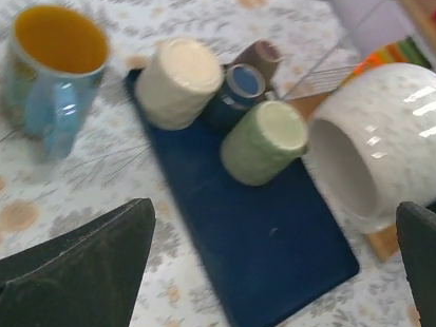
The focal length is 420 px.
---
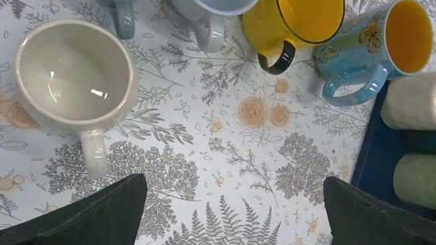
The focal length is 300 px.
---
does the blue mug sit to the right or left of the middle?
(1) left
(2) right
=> 2
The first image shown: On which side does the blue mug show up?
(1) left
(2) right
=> 1
